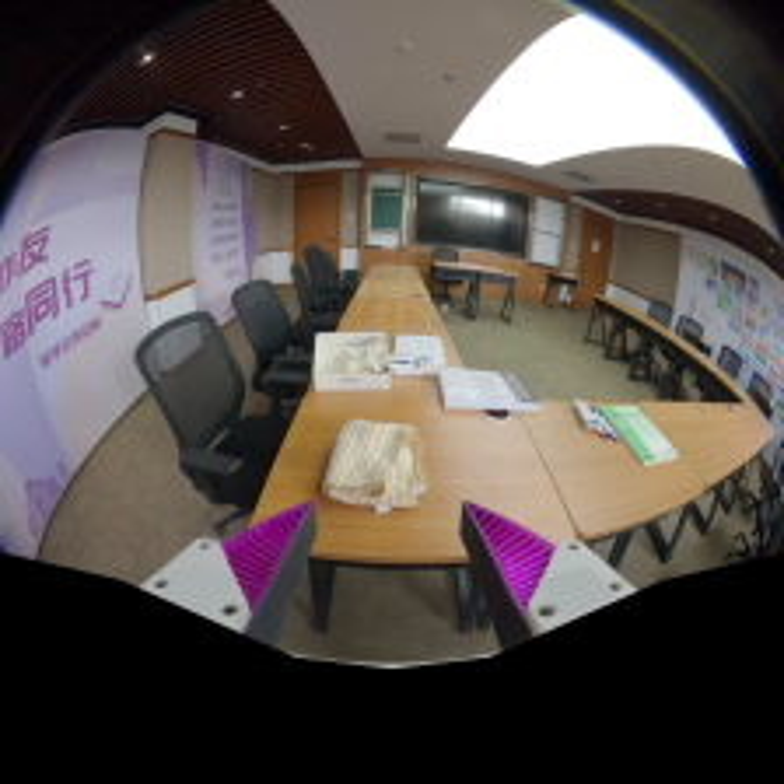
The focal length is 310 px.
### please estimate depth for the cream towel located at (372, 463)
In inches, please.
20.9 in

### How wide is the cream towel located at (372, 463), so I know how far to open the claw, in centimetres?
17.9 cm

